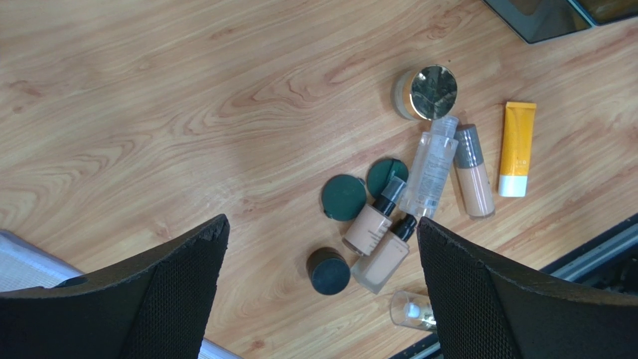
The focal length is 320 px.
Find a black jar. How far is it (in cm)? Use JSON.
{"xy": [328, 270], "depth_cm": 35.5}
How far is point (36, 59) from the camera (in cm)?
29.0
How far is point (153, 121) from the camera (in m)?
0.319
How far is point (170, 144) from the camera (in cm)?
32.6
